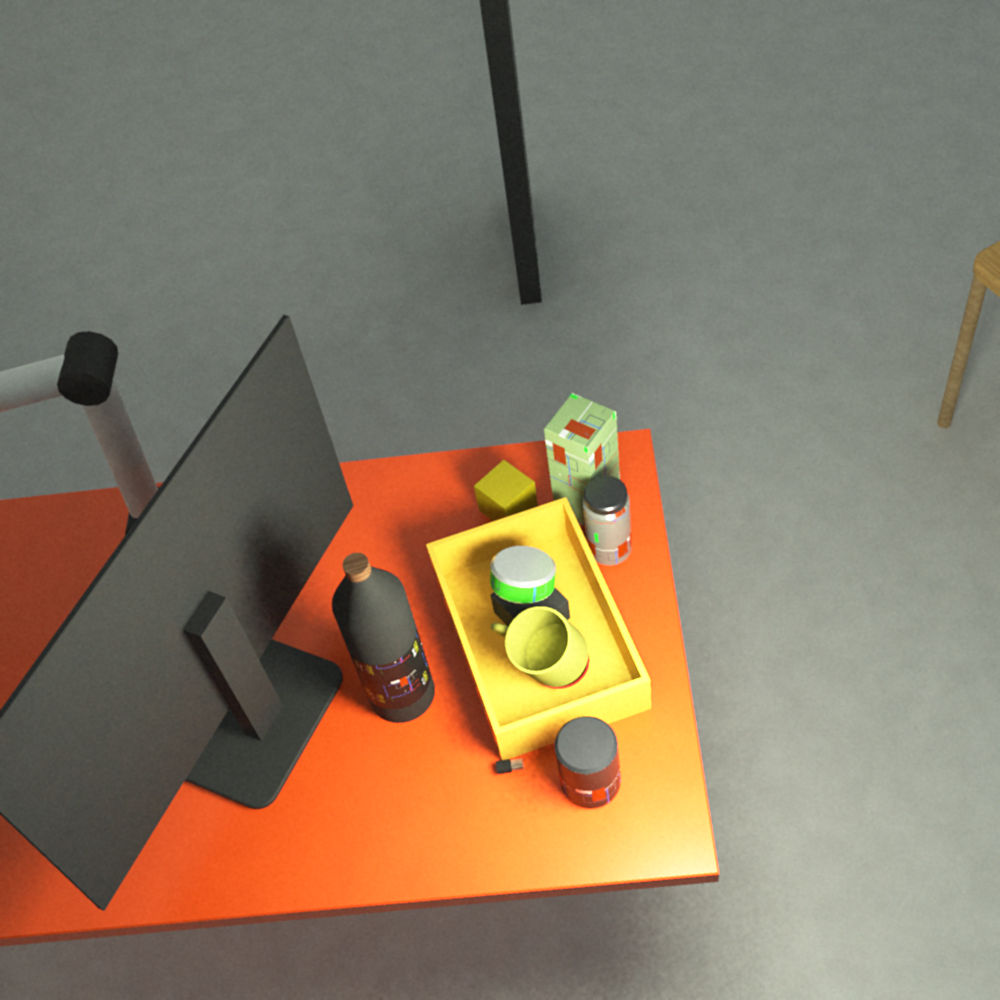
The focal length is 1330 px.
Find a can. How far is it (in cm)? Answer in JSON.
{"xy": [588, 761], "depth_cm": 153.7}
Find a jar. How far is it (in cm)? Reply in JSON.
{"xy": [607, 520], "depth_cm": 172.8}
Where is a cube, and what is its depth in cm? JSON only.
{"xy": [505, 492], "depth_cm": 183.8}
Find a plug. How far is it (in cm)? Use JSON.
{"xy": [508, 766], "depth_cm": 164.8}
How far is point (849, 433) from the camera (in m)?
2.769
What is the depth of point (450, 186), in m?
3.356
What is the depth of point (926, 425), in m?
2.759
